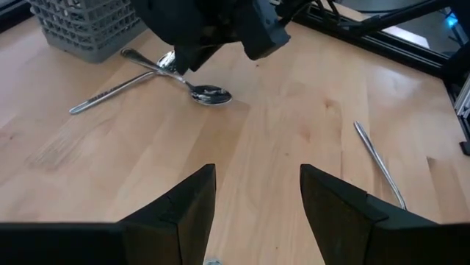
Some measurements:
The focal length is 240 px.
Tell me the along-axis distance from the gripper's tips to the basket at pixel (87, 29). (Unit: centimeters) 22 cm.
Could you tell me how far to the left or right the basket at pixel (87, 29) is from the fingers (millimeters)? 194 mm to the left.
